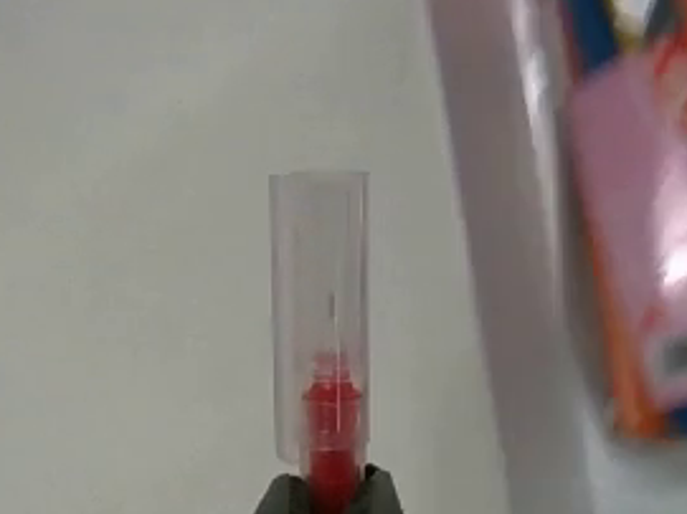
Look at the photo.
Q1. Which one is farther, camera-wise: pixel x=518, y=163 or pixel x=624, y=39?
A) pixel x=518, y=163 B) pixel x=624, y=39
A1. A

Q2. Out of pixel x=133, y=426 and pixel x=673, y=165, which one is the farther away?
A) pixel x=133, y=426 B) pixel x=673, y=165
A2. A

Q3. Please estimate how far pixel x=518, y=163 lies from pixel x=3, y=51.
A) 0.270 meters B) 0.131 meters C) 0.188 meters D) 0.388 meters
A3. C

Q4. i need the depth for pixel x=3, y=51
A) 0.490 meters B) 0.335 meters C) 0.156 meters D) 0.229 meters
A4. B

Q5. Is pixel x=204, y=449 nearer to the point the photo was taken from than pixel x=680, y=94?
A) No B) Yes
A5. A

Q6. In three-dimensional space, how far apart are pixel x=133, y=426 and pixel x=673, y=165?
A) 0.333 meters B) 0.192 meters
A6. B

